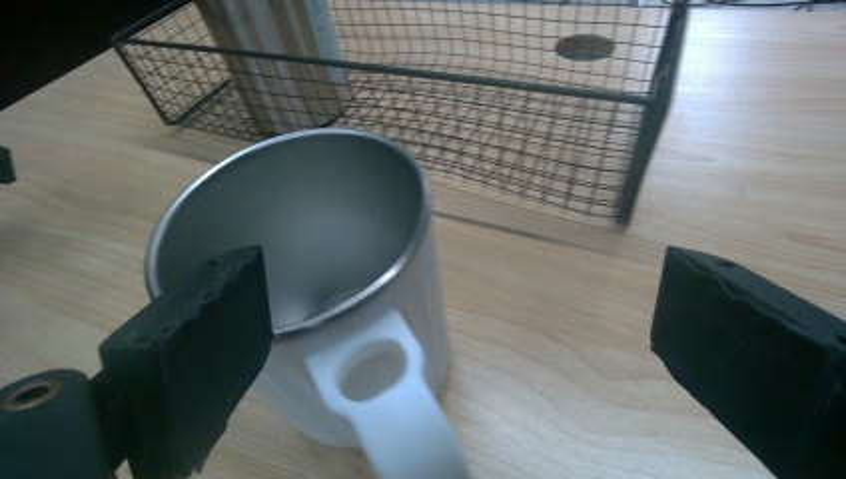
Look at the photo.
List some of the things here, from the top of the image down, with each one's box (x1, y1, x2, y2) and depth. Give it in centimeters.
1. black wire basket: [114, 0, 688, 224]; 32.0 cm
2. white metal mug: [146, 128, 467, 479]; 18.9 cm

